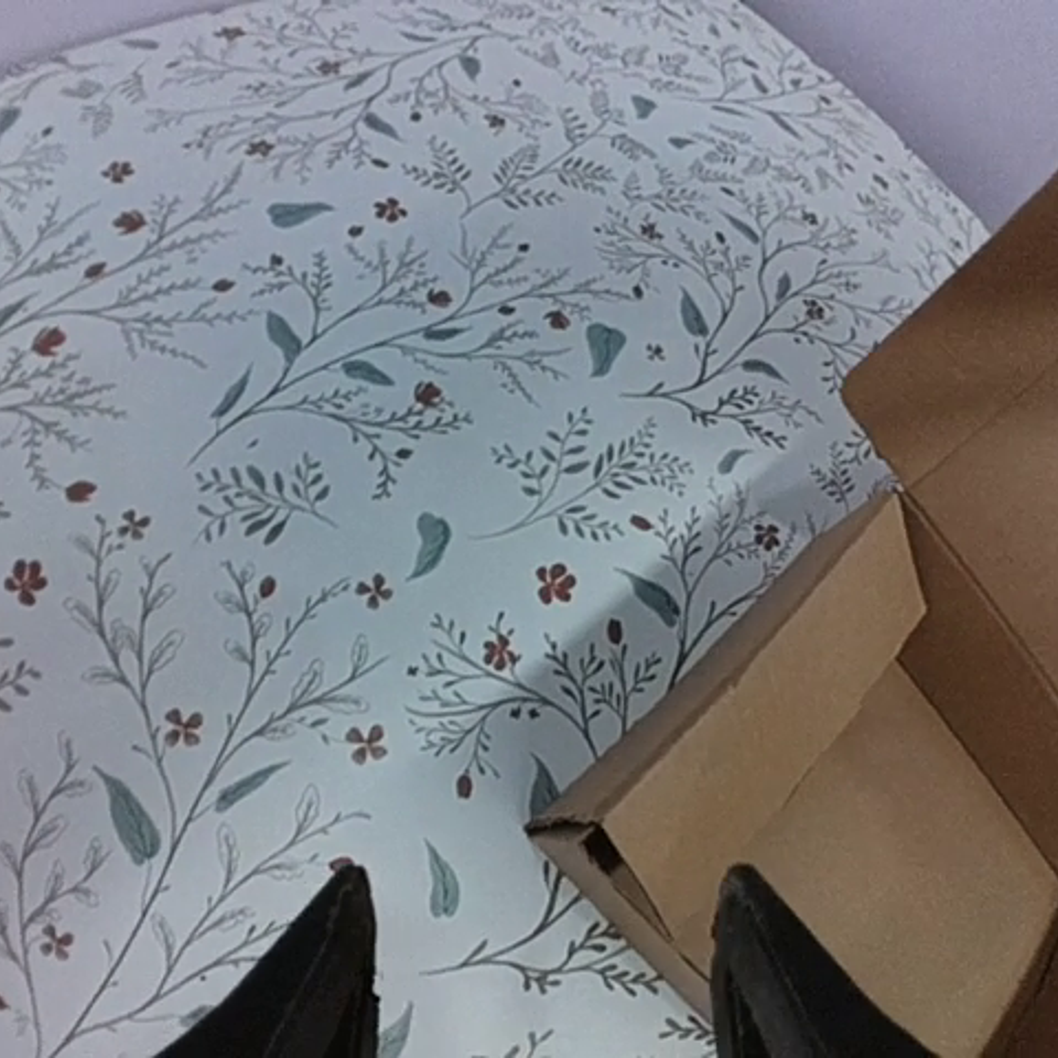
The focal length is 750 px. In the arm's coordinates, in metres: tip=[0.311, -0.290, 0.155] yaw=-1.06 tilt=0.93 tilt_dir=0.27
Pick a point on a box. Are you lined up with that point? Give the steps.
Box: at (975, 728)
Spot straight below the gripper: (401, 875)
Error right in the image ≈ 0.255 m
Error up in the image ≈ 0.053 m
Image right, in the arm's axes = (cos(yaw), sin(yaw)) = (cos(-1.06), sin(-1.06)) = (0.489, -0.872)
Image up, in the arm's axes = (-sin(yaw), cos(yaw)) = (0.872, 0.489)
Move = error right × image right + error up × image up = 0.255 × (0.489, -0.872) + 0.053 × (0.872, 0.489) = (0.171, -0.196) m
Target = tip + move = (0.311, -0.290) + (0.171, -0.196) = (0.482, -0.486) m
Length of the move = √(0.171² + (-0.196)²) = 0.260 m
Lined up (within 0.02 m)? 0.260 ≥ 0.02, so no
